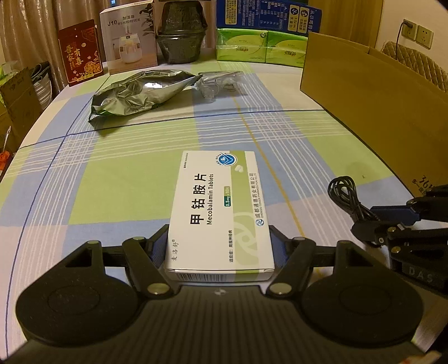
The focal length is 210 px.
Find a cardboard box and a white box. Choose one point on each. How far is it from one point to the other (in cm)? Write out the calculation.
Cardboard box: at (126, 25), depth ~ 36.4 cm
White box: at (218, 233), depth ~ 13.4 cm
Offset in the image plane ~ 45.7 cm
Depth offset = 36.4 - 13.4 = 23.0 cm
Straight-line distance = sqrt(offset in the image plane**2 + depth offset**2) = sqrt(45.7**2 + 23.0**2) = 51.2 cm
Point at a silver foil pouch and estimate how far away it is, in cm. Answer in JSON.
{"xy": [145, 90], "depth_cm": 28.0}
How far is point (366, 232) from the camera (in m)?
0.144
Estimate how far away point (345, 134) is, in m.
0.280
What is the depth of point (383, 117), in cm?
21.3
